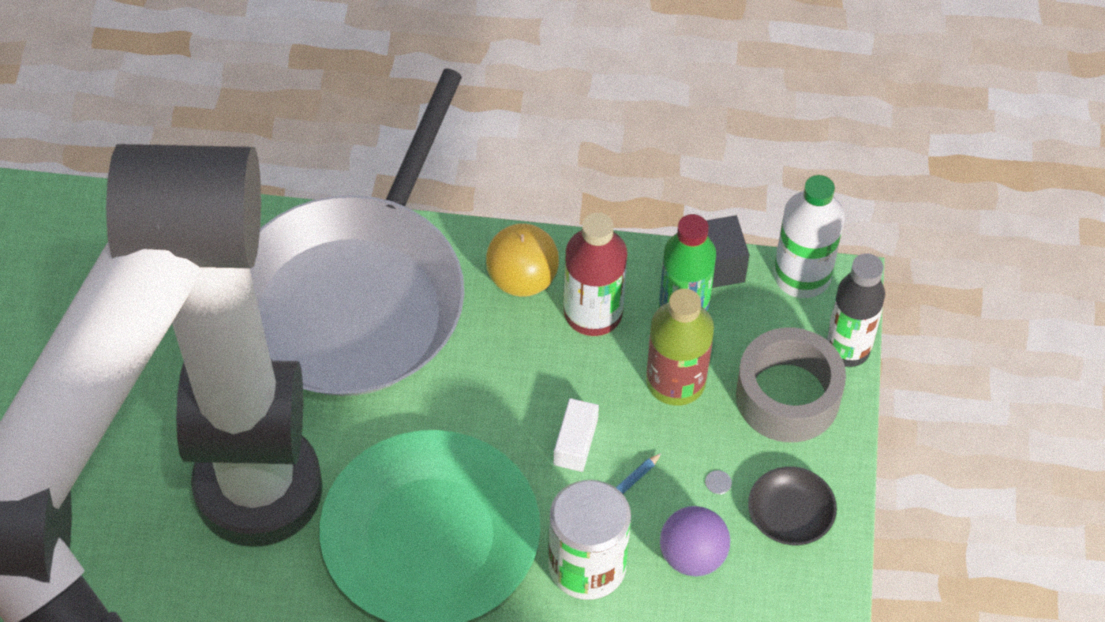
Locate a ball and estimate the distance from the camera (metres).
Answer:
[694, 541], 1.974 metres

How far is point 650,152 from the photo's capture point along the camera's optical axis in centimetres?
326.1

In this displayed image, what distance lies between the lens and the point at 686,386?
209.5 centimetres

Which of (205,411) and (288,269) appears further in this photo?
(288,269)

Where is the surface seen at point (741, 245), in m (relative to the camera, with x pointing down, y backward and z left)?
(-0.067, -2.170, -0.194)

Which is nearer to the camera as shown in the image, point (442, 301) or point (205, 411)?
point (205, 411)

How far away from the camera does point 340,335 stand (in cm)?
216.1

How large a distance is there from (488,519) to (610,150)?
4.272 feet

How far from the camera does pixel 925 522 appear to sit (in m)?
2.923

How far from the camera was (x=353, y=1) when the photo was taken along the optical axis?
3.419m

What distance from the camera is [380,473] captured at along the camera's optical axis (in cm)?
206.7

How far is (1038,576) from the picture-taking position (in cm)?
288.0

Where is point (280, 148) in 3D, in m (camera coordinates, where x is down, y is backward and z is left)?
(-0.249, -3.256, 0.418)

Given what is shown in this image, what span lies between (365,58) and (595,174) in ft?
1.399

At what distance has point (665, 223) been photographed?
10.463ft

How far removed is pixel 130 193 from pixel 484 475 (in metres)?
0.604

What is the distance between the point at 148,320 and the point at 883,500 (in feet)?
5.112

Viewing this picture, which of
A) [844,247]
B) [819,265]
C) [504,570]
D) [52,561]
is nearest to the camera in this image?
[52,561]
